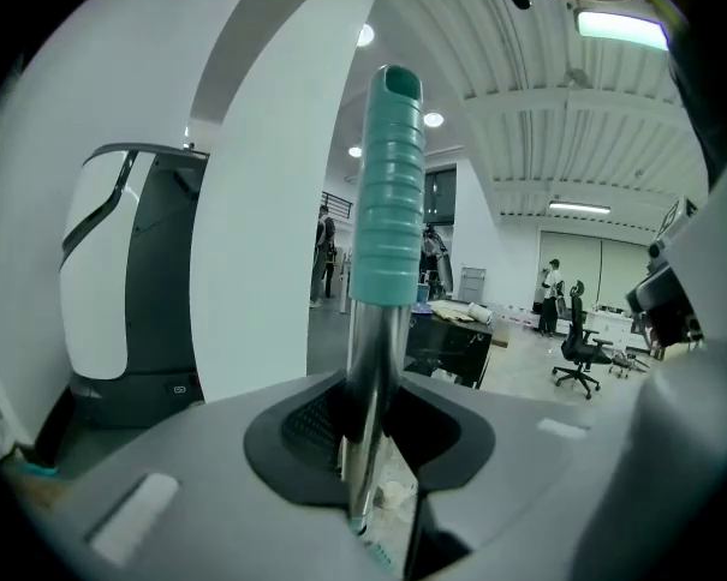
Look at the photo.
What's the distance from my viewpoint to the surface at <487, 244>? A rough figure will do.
425 cm

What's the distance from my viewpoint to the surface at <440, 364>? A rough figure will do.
51 cm

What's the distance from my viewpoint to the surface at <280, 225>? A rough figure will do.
27 cm

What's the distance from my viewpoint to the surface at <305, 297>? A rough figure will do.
33 cm

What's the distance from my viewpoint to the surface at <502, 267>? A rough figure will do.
402 cm

